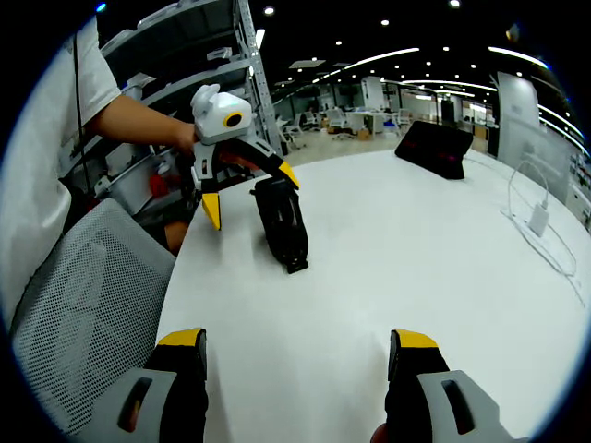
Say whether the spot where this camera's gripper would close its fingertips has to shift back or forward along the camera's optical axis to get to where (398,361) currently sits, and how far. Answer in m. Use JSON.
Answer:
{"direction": "back", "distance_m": 0.053}

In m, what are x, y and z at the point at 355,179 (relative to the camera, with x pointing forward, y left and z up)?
(0.404, -0.124, 0.119)

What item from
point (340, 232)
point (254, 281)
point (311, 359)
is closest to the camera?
point (311, 359)

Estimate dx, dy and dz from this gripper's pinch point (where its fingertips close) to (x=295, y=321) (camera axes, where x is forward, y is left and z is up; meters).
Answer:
(0.042, 0.007, -0.019)

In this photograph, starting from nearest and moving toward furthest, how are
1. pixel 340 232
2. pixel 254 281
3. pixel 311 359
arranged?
pixel 311 359 → pixel 254 281 → pixel 340 232

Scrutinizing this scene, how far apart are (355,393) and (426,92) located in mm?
6556

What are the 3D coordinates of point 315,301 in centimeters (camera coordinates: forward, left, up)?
(18.2, -1.6, -6.6)

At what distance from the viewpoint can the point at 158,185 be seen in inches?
38.32

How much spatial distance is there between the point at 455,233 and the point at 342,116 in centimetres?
506.7

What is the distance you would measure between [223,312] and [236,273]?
0.191 feet

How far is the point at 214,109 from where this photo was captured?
0.637 ft

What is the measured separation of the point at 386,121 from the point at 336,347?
199.28 inches

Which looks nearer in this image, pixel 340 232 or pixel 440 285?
pixel 440 285

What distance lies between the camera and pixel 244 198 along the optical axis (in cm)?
43.4

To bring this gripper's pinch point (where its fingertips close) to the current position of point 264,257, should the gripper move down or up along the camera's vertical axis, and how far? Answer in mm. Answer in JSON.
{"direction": "up", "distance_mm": 30}

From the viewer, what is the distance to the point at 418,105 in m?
3.880

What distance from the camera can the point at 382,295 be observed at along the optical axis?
16.9cm

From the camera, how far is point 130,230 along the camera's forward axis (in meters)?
0.226

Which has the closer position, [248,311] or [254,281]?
[248,311]

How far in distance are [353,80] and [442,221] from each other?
6365 mm

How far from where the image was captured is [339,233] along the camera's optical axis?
0.856 ft

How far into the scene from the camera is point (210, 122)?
8.07 inches

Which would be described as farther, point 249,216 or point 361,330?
point 249,216

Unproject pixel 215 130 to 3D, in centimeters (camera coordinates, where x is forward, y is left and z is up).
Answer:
(21.7, 11.0, 13.8)

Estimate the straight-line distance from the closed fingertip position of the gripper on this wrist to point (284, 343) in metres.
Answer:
0.044

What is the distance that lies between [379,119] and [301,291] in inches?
185.37

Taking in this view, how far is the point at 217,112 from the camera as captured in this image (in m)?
0.198
